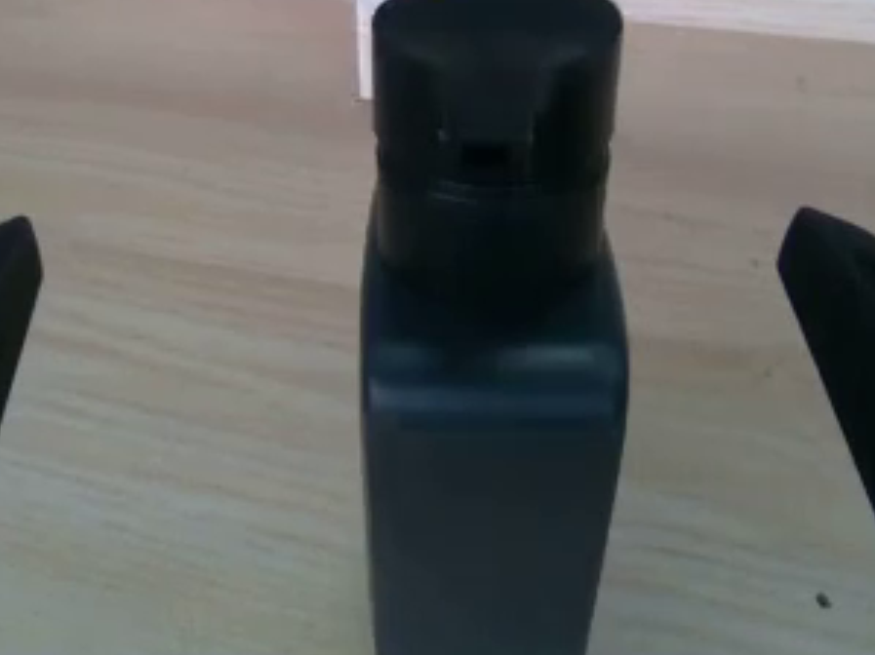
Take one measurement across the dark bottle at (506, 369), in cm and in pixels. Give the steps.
Physical span ≈ 3.3 cm
Opposite edges: (364, 369), (627, 369)
Apparent span = 627 − 364 = 263 px
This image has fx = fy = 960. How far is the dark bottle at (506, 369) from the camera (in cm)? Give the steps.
Distance from the camera = focal length × physical span ÷ apparent span = 960 × 3.3 ÷ 263 = 12.0 cm
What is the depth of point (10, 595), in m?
0.209
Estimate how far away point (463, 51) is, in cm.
10.5
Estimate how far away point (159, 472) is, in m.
0.234
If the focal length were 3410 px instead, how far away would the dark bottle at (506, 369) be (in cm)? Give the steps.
Distance from the camera = focal length × physical span ÷ apparent span = 3410 × 3.3 ÷ 263 = 42.8 cm
